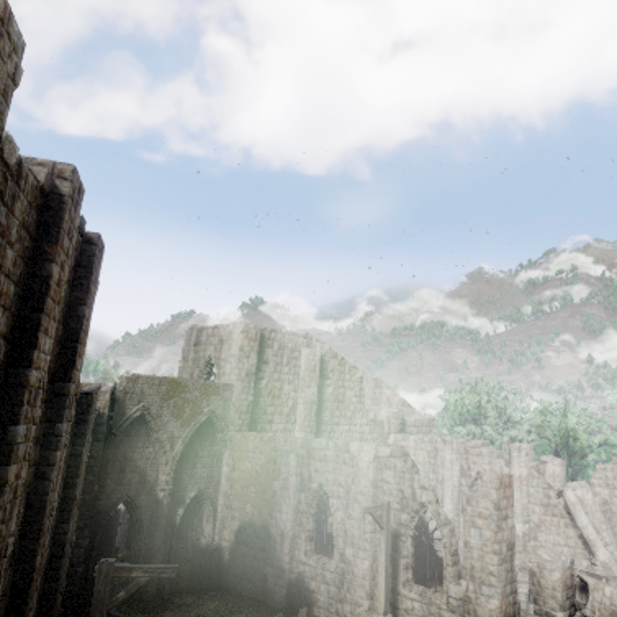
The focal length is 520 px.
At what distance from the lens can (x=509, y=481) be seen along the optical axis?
18.9 metres

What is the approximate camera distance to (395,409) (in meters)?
39.3

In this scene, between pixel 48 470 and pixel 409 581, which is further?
pixel 409 581

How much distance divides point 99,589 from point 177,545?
55.4 ft

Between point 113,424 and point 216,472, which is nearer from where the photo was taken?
point 113,424

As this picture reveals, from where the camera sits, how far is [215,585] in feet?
91.8

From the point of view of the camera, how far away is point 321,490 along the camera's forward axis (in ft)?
80.4

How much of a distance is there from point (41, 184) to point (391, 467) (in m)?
16.9

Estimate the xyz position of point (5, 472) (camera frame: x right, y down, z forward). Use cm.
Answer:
(-514, 275, 972)

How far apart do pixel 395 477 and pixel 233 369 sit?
11936 millimetres

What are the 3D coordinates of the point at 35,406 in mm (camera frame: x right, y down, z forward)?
(-5223, 1834, 10782)

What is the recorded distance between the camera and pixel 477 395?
167 ft

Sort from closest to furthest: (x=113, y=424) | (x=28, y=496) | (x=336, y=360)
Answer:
(x=28, y=496)
(x=113, y=424)
(x=336, y=360)

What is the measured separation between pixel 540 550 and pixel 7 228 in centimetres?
2901

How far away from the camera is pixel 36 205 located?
32.9ft

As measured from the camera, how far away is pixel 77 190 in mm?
11200

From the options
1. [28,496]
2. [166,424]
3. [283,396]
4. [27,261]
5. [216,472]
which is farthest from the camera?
[283,396]

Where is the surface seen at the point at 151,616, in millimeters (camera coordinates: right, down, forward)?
(-6353, 12585, 23590)

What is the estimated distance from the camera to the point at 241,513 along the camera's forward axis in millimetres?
27739

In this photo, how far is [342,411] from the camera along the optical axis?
118ft

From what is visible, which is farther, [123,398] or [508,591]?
[123,398]

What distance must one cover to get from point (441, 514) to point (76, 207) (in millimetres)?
16639

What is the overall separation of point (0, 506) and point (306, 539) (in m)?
17.2
